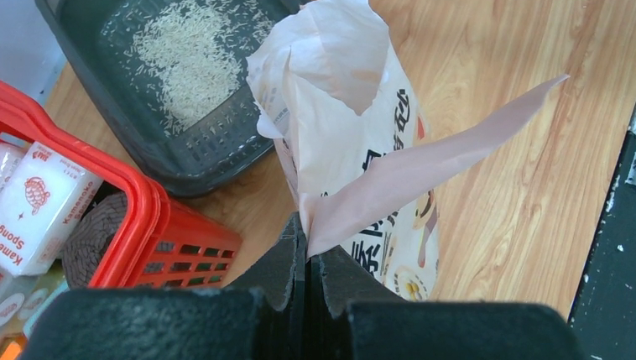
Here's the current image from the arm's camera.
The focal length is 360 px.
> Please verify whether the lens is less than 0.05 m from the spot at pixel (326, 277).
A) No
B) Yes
A
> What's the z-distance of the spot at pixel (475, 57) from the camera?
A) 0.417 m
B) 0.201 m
A
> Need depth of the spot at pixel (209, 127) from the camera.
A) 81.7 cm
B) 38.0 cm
B
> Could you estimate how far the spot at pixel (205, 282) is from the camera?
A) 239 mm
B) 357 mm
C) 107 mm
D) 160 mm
B
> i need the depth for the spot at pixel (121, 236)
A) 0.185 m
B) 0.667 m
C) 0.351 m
A
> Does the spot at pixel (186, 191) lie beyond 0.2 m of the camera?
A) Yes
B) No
A
